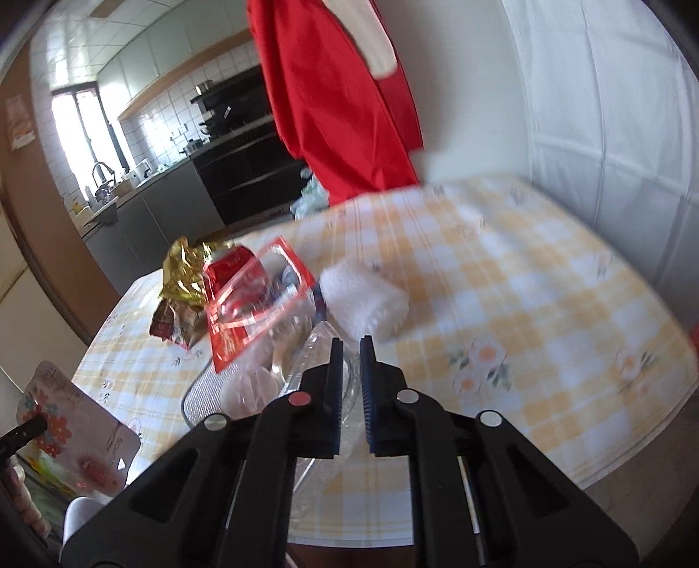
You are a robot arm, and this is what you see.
Determine the additional camera distance of the spot at pixel (213, 125) over the spot at pixel (311, 382). Answer: Around 64.2 in
If you measured from the camera, would the spot at pixel (138, 240) or the spot at pixel (341, 497) be closer? Answer: The spot at pixel (341, 497)
What distance separates the spot at pixel (250, 133) from the camera? Answer: Around 65.2 in
Say whether the spot at pixel (397, 399) is located less than 5.3 in from the camera that shot this. Yes or no? Answer: Yes
